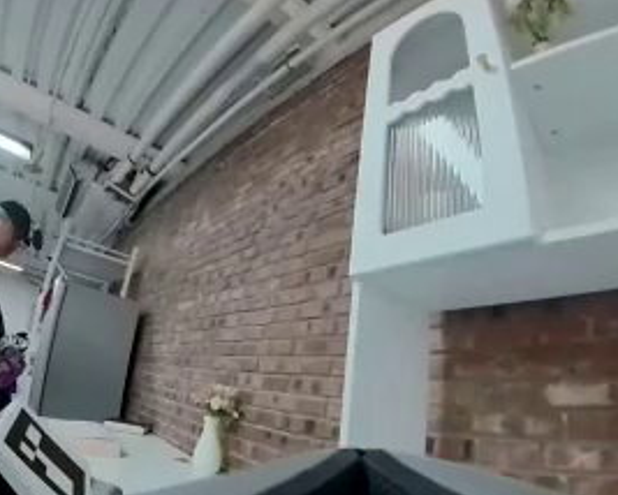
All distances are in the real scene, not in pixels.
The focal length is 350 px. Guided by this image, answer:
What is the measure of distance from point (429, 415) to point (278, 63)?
1.752 metres

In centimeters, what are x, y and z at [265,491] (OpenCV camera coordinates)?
(-1.2, 5.9, 7.4)

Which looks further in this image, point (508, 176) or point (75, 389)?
point (75, 389)

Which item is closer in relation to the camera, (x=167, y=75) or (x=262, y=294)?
(x=262, y=294)

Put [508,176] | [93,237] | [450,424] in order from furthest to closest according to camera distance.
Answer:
[93,237] → [450,424] → [508,176]

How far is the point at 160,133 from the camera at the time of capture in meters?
2.554

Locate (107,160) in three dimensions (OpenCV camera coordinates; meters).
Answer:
(-2.100, -0.906, 3.442)

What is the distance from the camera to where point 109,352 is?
217.3 cm

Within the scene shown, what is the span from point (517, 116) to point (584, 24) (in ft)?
1.558

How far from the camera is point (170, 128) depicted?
2.549 metres

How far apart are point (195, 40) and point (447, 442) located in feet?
8.216

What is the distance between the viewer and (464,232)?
442mm

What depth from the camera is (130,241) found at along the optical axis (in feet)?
12.041

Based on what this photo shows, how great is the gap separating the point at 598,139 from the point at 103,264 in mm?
3527

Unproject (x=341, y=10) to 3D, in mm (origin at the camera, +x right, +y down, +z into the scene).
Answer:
(119, -1094, 1449)

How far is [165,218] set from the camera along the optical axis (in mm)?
2884

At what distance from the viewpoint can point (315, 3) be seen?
54.09 inches

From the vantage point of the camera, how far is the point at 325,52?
165.7cm

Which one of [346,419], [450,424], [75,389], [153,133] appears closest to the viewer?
[346,419]

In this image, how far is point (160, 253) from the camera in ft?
8.615

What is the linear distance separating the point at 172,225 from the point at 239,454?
1935 mm

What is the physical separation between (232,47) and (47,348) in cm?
205.2

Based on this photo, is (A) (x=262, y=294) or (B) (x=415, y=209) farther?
(A) (x=262, y=294)
